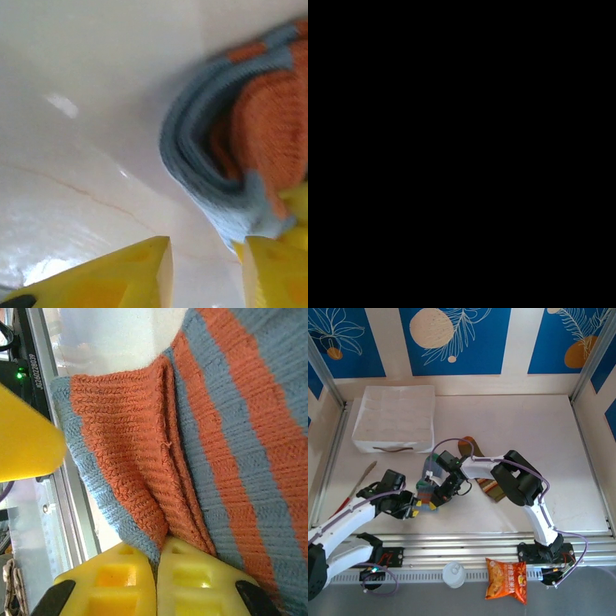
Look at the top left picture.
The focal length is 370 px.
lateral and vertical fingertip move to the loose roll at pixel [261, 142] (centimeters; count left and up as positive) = -1.6, +1.8
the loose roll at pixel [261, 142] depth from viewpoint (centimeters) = 11.0
